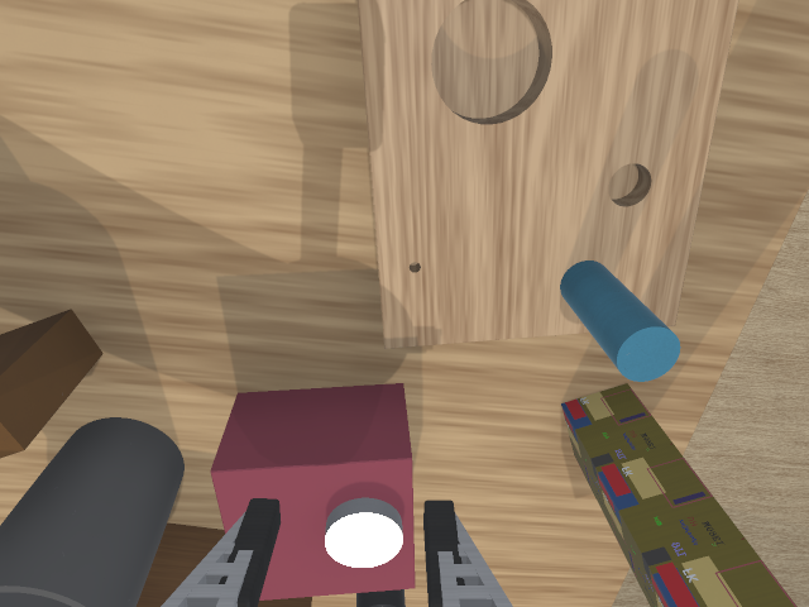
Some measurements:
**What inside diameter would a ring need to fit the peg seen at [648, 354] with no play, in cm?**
2.3

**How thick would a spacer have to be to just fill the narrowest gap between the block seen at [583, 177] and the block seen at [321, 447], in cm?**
3.5

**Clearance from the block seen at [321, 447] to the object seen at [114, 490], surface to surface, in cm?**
3.4

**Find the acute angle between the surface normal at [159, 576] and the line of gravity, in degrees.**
90

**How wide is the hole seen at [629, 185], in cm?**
1.8

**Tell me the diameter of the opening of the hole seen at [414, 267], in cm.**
0.5

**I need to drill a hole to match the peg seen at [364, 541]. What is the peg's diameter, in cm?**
3.6

